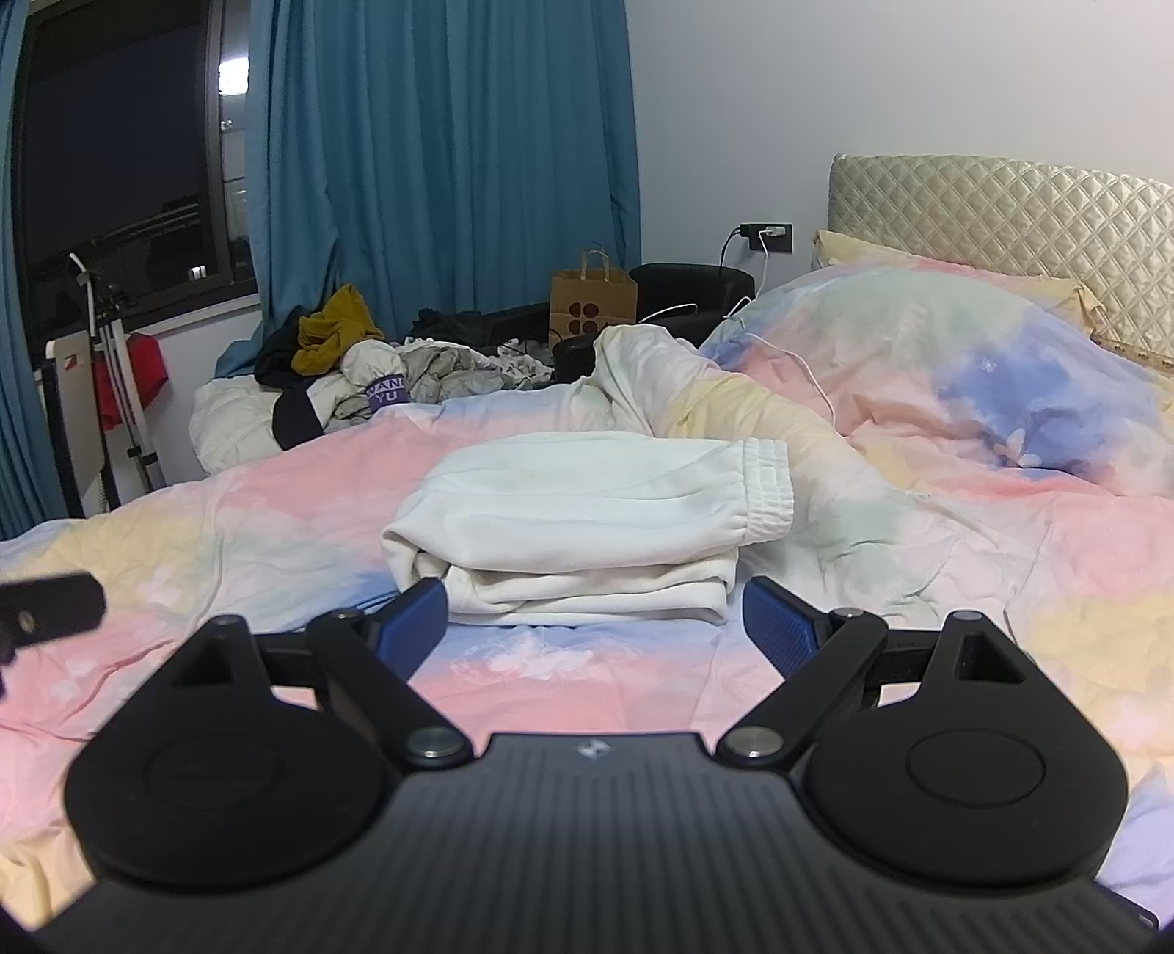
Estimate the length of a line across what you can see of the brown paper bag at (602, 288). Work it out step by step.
True span ≈ 28.8 cm
Edges: (550, 303), (632, 280)
Span in pixels = √((632 − 550)² + (303 − 280)²) = 85 px
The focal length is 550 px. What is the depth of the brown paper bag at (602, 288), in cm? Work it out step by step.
Depth = focal length × true span / span in pixels = 550 × 28.8 / 85 = 186.4 cm
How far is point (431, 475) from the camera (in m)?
0.515
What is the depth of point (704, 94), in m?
1.605
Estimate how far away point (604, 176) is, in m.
2.022
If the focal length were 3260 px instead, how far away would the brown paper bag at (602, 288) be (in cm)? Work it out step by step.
Depth = focal length × true span / span in pixels = 3260 × 28.8 / 85 = 1104.6 cm
